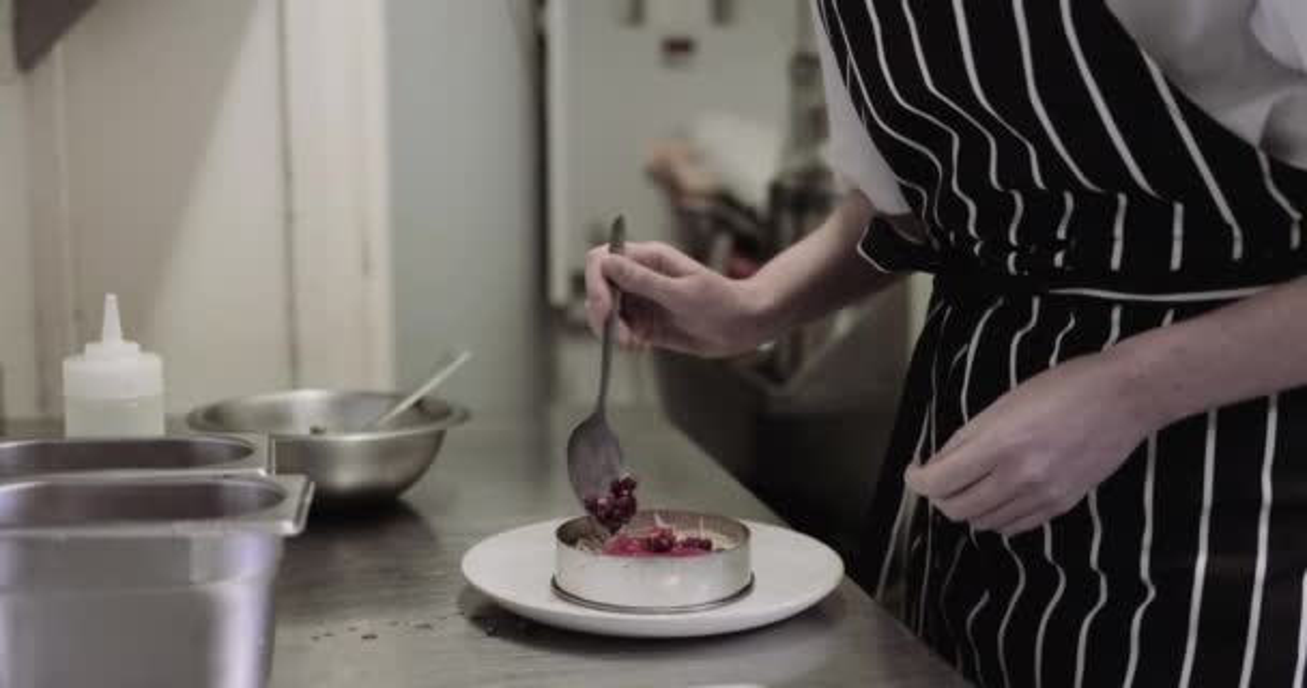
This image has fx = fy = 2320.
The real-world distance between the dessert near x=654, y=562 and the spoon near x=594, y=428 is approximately 0.25 meters.
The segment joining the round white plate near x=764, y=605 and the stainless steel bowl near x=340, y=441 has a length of 0.46 meters.
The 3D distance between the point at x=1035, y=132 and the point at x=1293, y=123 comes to 0.18 meters.
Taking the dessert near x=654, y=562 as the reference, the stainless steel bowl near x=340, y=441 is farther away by 0.29 meters.
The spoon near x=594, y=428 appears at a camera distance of 1.88 meters.
